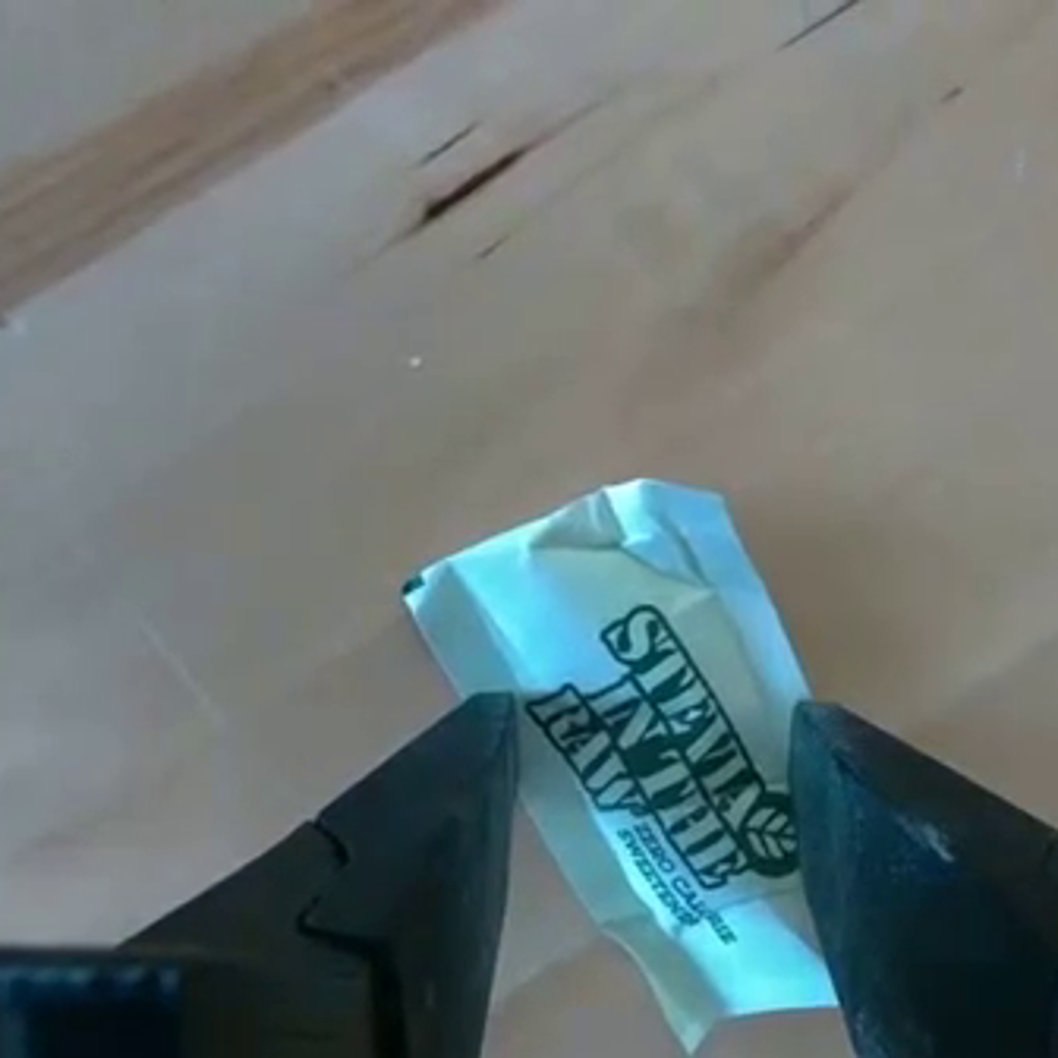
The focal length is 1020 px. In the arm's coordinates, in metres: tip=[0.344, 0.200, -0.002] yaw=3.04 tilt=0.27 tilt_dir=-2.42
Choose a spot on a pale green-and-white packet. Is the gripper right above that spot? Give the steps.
Pale green-and-white packet: at (602, 615)
Where the gripper would land: (665, 754)
Gap right in the image ≈ -0.009 m
Gap up in the image ≈ 0.017 m
Image right, in the arm's axes = (cos(yaw), sin(yaw)) = (cos(3.04), sin(3.04)) = (-0.995, 0.101)
Image up, in the arm's axes = (-sin(yaw), cos(yaw)) = (-0.101, -0.995)
Move = gap right × image right + gap up × image up = -0.009 × (-0.995, 0.101) + 0.017 × (-0.101, -0.995) = (0.007, -0.018) m
New position = tip + move = (0.344, 0.200) + (0.007, -0.018) = (0.351, 0.182) m
Distance to move = √(0.007² + (-0.018)²) = 0.019 m
Lined up (within 0.02 m)? 0.019 < 0.02, so yes
